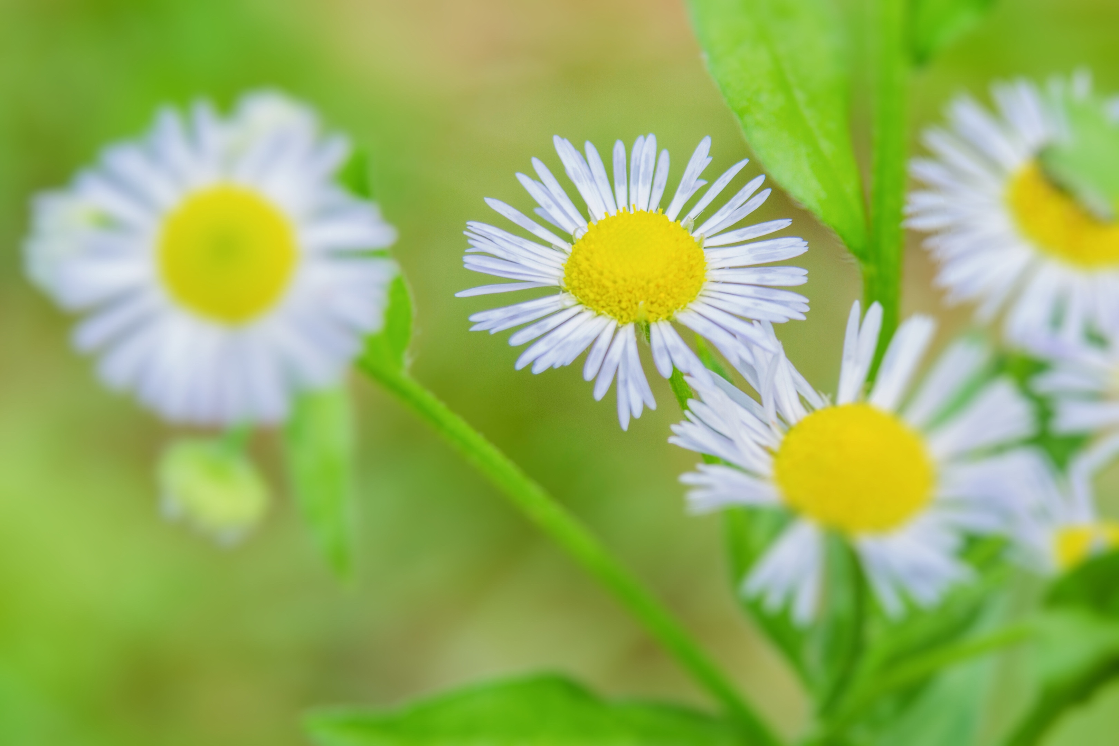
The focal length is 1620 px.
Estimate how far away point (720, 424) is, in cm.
6.8
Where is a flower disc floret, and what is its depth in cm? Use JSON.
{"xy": [854, 470], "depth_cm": 7.1}
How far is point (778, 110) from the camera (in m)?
0.086
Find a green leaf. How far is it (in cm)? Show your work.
Position in the image: (324, 470)
Edges: (316, 392), (340, 575)
Span in the image = sqrt((340 - 316)**2 + (575 - 392)**2) = 185 px
Physical span ~ 1.1 cm
Distance from the camera = focal length * physical span / span in the image = 1620 * 1.1 / 185 = 9.6 cm
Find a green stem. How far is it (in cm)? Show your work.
Position in the image: (930, 668)
Edges: (829, 728), (1026, 623)
Span in the image = sqrt((1026 - 829)**2 + (728 - 623)**2) = 223 px
Physical span ~ 1.2 cm
Distance from the camera = focal length * physical span / span in the image = 1620 * 1.2 / 223 = 8.7 cm
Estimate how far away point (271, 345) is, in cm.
8.8
